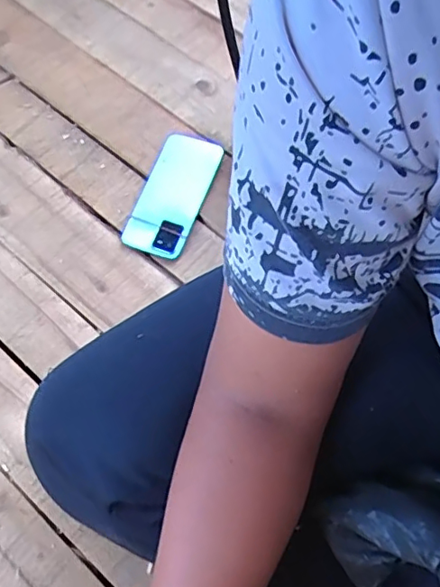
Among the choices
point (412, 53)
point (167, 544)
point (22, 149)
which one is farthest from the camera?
point (22, 149)

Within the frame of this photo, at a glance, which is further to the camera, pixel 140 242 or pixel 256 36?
pixel 140 242

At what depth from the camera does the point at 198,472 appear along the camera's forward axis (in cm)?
35.9

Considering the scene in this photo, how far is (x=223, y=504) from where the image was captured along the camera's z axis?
34.8 cm

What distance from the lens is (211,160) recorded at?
28.01 inches

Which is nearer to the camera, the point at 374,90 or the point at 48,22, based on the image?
the point at 374,90

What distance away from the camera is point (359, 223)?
267 millimetres

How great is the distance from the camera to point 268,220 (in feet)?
0.930

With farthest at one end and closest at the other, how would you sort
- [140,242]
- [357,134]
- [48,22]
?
1. [48,22]
2. [140,242]
3. [357,134]

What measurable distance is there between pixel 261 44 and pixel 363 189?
0.073 metres

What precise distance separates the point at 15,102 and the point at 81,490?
0.622m

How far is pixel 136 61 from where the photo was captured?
2.652 ft

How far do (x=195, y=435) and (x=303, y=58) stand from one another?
246 mm

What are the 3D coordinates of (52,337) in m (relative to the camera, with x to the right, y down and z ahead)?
(-0.192, 0.052, 0.637)

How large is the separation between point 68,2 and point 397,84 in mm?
855

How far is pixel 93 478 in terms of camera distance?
409 mm

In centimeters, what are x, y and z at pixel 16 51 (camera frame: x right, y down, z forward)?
(-29.9, -35.2, 85.3)

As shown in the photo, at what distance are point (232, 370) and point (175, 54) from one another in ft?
1.959

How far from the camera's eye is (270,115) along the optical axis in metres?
0.248

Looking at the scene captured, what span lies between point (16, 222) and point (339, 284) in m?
0.535

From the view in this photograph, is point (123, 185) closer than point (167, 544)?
No

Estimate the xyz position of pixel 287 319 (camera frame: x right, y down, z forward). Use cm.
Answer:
(3.7, 1.5, 31.0)

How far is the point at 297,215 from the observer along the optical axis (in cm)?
26.9
